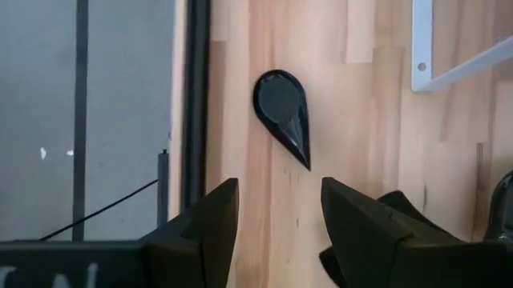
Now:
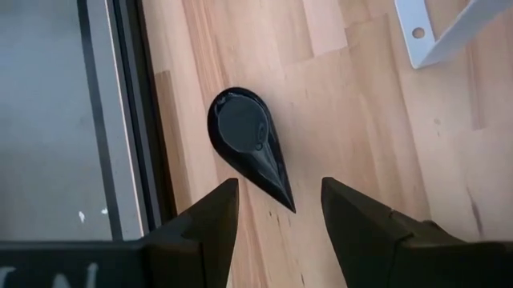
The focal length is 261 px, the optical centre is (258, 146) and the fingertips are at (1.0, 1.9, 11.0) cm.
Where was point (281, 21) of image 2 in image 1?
[327, 28]
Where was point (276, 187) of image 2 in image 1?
[298, 151]
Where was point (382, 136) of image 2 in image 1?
[379, 133]
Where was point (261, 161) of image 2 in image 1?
[291, 130]
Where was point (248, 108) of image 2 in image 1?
[287, 89]
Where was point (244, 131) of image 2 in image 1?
[281, 105]
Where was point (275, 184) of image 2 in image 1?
[298, 149]
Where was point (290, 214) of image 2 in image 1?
[303, 172]
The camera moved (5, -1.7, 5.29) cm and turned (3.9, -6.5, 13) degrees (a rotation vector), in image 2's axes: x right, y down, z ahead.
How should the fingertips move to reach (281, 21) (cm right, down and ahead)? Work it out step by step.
Match in image 1: (327, 28)
Lens distortion: small
With the camera's turn undone = (327, 28) rotated by (-3.9, 6.5, -13) degrees = (330, 30)
Shift in x = 330 − 281 = 49 px
Pixels from centre = 330 − 258 = 72 px
Depth = (focal length × move right − pixels from centre × move ahead) ÷ shift = (261 × 5 − 72 × 5.29) ÷ 49 = (1305 − 380.88) ÷ 49 = 924.12 ÷ 49 = 18.9 cm
Right of the camera = (x − centre x) × depth ÷ focal length = (281 − 258) × 18.9 ÷ 261 = 1.7 cm
Down from the camera = (y − centre y) × depth ÷ focal length = (21 − 146) × 18.9 ÷ 261 = -9.1 cm
From the fingertips = (right, down, depth) − fingertips = (1.7, -9.1, 18.9) − (1.0, 1.9, 11.0) = (0.7, -11.0, 7.9) cm
Between the fingers? no
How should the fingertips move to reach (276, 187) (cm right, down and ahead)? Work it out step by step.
Match in image 1: (298, 151)
Lens distortion: small
With the camera's turn undone = (298, 151) rotated by (-3.9, 6.5, -13) degrees = (331, 156)
Shift in x = 331 − 276 = 55 px
Pixels from centre = 331 − 258 = 73 px
Depth = (focal length × move right − pixels from centre × move ahead) ÷ shift = (261 × 5 − 73 × 5.29) ÷ 55 = (1305 − 386.17) ÷ 55 = 918.83 ÷ 55 = 16.7 cm
Right of the camera = (x − centre x) × depth ÷ focal length = (276 − 258) × 16.7 ÷ 261 = 1.2 cm
Down from the camera = (y − centre y) × depth ÷ focal length = (187 − 146) × 16.7 ÷ 261 = 2.6 cm
From the fingertips = (right, down, depth) − fingertips = (1.2, 2.6, 16.7) − (1.0, 1.9, 11.0) = (0.2, 0.7, 5.7) cm
Between the fingers? no
